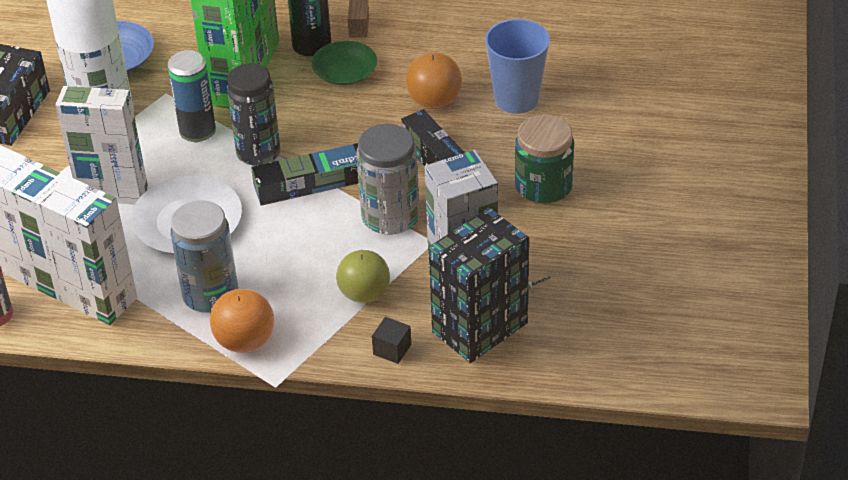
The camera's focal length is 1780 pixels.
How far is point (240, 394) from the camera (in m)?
3.31
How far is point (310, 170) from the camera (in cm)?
245.7
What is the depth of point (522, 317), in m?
2.28
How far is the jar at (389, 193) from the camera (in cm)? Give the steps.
Real size ≈ 15.1 cm
Edges: (384, 124), (392, 233)
Apparent size = √((392 - 384)² + (233 - 124)²) = 109 px
Distance = focal length · real size / apparent size = 1780 · 15.1 / 109 = 246.6 cm
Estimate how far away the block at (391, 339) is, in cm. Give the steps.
Real size ≈ 4.9 cm
Edges: (385, 358), (398, 321)
Apparent size = √((398 - 385)² + (358 - 321)²) = 39 px
Distance = focal length · real size / apparent size = 1780 · 4.9 / 39 = 223.6 cm
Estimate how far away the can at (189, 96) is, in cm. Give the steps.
Real size ≈ 5.0 cm
Edges: (174, 99), (210, 93)
Apparent size = √((210 - 174)² + (99 - 93)²) = 36 px
Distance = focal length · real size / apparent size = 1780 · 5.0 / 36 = 247.2 cm
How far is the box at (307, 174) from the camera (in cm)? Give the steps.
Real size ≈ 5.4 cm
Edges: (303, 155), (312, 193)
Apparent size = √((312 - 303)² + (193 - 155)²) = 39 px
Distance = focal length · real size / apparent size = 1780 · 5.4 / 39 = 246.5 cm
